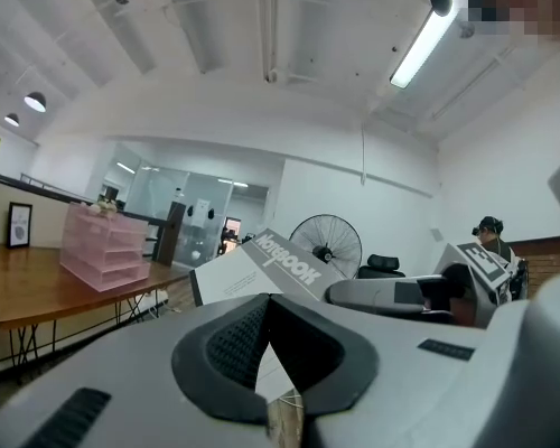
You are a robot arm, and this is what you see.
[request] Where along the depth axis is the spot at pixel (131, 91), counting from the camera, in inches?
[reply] Looks like 78.2in.
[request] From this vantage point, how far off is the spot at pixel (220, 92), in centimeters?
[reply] About 207.0cm.
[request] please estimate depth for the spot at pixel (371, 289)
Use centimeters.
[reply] Roughly 12.8cm from the viewpoint.
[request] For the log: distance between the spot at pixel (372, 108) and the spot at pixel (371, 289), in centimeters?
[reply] 284.3cm or so.
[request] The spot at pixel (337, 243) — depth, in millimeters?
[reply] Approximately 1709mm.
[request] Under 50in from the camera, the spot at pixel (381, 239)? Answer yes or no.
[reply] no
